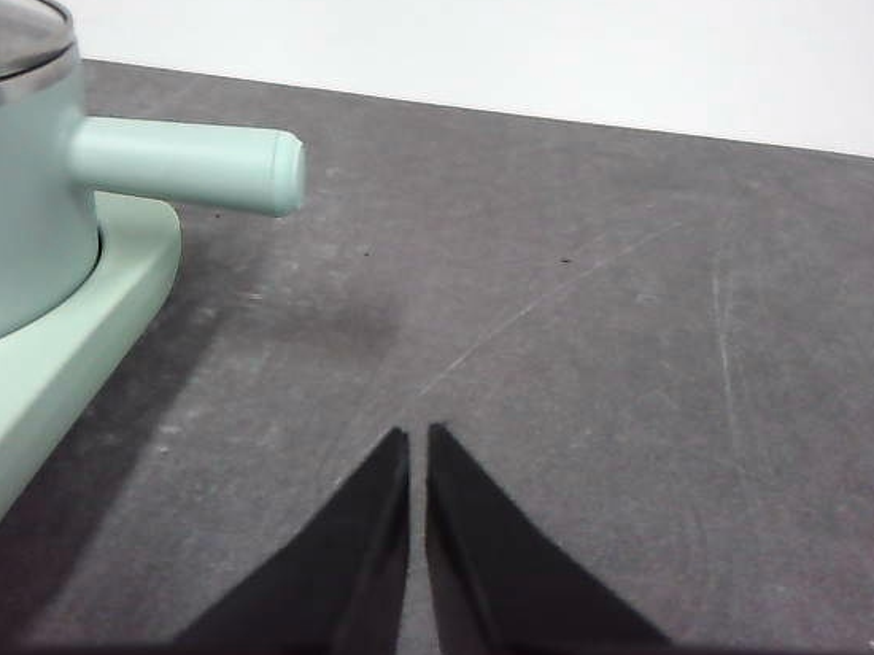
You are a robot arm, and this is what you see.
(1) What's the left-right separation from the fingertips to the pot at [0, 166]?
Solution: left 13.2 cm
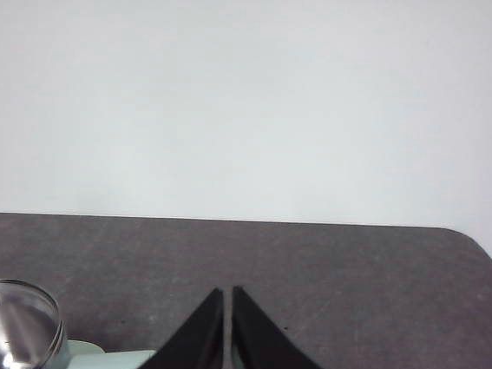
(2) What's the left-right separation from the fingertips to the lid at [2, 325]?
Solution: left 21.4 cm
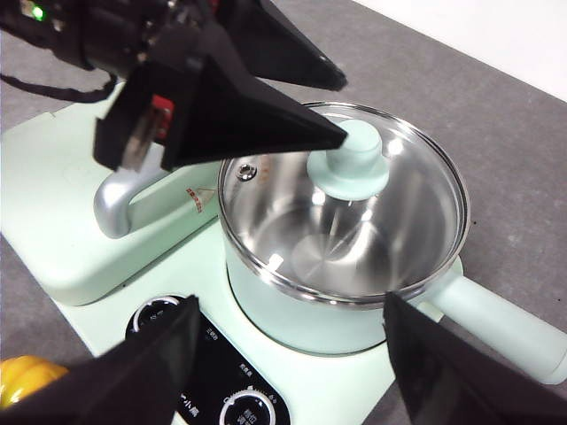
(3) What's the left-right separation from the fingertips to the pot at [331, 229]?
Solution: right 3.2 cm
